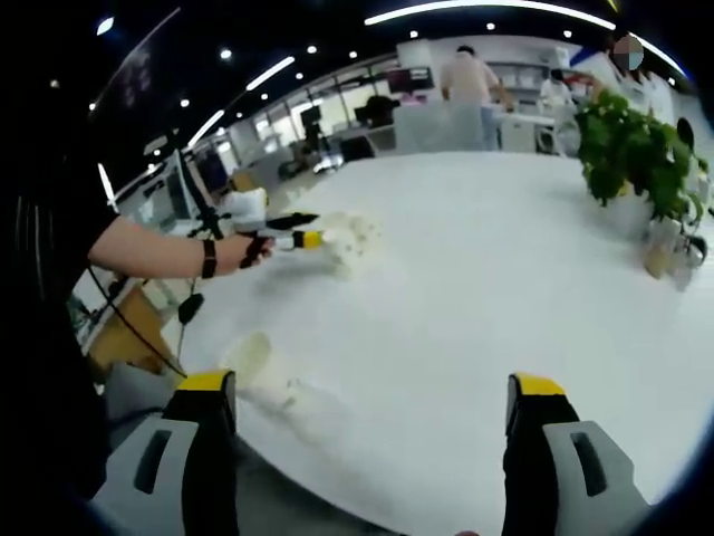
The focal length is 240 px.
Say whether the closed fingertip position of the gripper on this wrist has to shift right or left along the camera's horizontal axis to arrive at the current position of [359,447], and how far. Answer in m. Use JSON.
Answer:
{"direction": "left", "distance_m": 0.021}

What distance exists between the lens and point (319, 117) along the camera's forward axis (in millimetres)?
3914

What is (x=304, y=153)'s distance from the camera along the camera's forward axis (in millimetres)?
5352

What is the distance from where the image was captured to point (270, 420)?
239 mm

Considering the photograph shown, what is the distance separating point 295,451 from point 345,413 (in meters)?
0.078

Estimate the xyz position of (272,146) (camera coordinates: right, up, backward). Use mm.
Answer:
(-2487, 3233, -5151)

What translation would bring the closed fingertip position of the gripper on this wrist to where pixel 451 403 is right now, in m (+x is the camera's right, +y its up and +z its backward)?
(0.075, -0.083, -0.083)

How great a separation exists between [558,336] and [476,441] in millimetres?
164

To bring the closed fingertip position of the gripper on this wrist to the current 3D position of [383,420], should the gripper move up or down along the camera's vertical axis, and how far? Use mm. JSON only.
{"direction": "down", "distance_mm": 103}

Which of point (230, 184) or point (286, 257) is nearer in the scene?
point (286, 257)

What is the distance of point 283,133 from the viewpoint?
505.3 cm

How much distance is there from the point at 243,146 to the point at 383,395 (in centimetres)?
659.8

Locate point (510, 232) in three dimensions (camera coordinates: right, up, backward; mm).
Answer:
(275, 76, -399)

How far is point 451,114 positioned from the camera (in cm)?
87.7

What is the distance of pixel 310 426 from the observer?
22.6 centimetres

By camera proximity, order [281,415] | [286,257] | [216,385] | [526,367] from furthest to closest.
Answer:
[286,257] > [281,415] > [526,367] > [216,385]

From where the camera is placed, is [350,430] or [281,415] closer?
[350,430]

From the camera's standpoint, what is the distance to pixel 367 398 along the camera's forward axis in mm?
243

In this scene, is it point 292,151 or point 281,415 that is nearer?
point 281,415

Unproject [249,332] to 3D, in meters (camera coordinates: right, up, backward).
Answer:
(-0.215, -0.109, -0.378)

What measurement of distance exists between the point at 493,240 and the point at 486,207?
144 millimetres

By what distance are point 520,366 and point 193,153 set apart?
708.1 cm

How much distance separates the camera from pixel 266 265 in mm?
555

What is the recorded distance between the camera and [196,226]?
0.563 metres

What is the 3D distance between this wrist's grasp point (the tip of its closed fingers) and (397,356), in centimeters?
15.8

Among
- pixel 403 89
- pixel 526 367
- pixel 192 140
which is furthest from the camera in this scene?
pixel 192 140

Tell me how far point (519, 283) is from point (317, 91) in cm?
635.2
